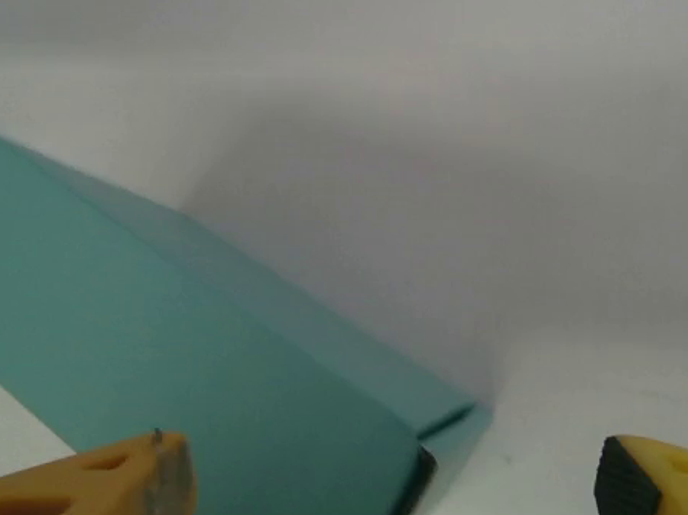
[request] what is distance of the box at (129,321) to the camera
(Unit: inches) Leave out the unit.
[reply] 5.4
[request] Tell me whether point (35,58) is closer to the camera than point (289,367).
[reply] no
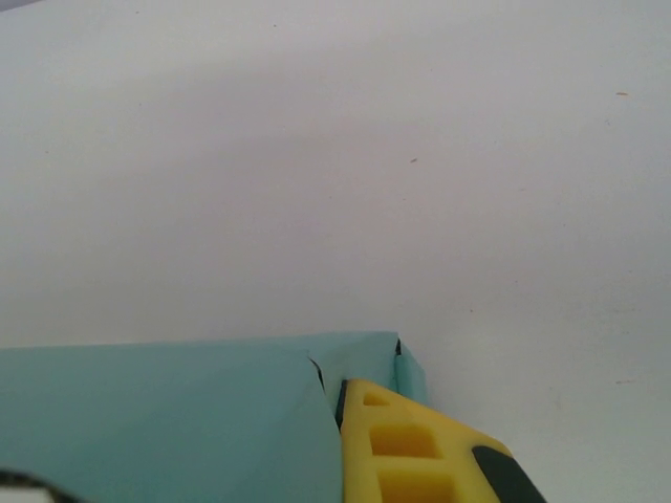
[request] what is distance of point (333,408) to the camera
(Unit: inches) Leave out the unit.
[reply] 3.0
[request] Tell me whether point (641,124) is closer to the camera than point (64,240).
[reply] yes
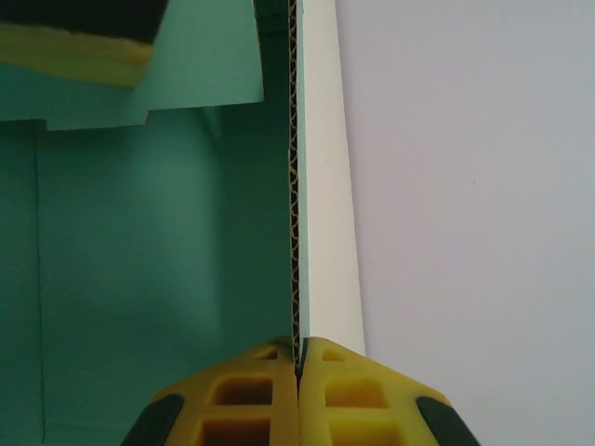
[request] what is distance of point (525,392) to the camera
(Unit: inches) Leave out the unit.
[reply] 22.0
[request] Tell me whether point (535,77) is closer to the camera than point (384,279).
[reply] yes
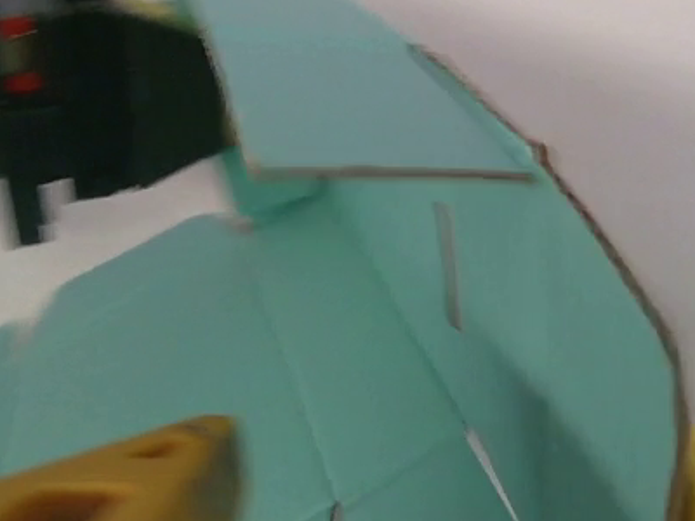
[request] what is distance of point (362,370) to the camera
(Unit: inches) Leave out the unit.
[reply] 10.4
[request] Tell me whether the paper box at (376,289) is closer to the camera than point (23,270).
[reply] yes
